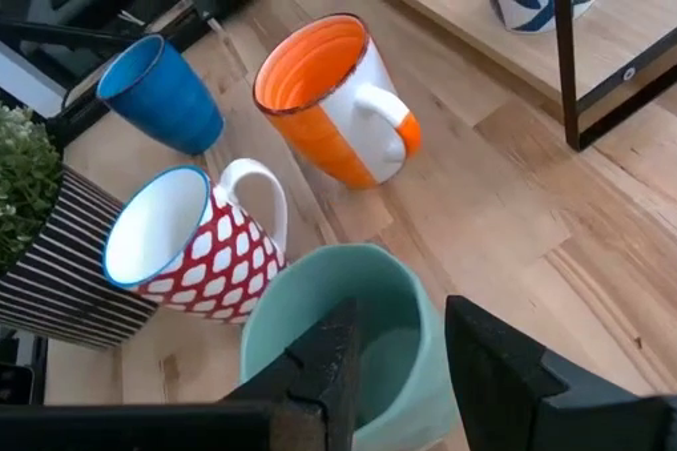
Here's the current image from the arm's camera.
Operator: In pixel coordinates, is x of the white handle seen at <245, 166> minus x of the pale green matte mug seen at <405, 401> positive or negative?
Robot: negative
Operator: A gripper sweeps horizontally across the image from the right edge to the left edge. Which does it pass first, the blue-patterned white mug seen at <520, 21> or the pale green matte mug seen at <405, 401>?
Robot: the blue-patterned white mug
Operator: Which object has less sideways clearance from the picture's left border, the white handle or the blue-patterned white mug seen at <520, 21>?
Robot: the white handle
Operator: A helper must lay a rope straight from the camera to one object. Which requires the shortest rope, the blue-patterned white mug seen at <520, 21> or the pale green matte mug seen at <405, 401>?
Robot: the pale green matte mug
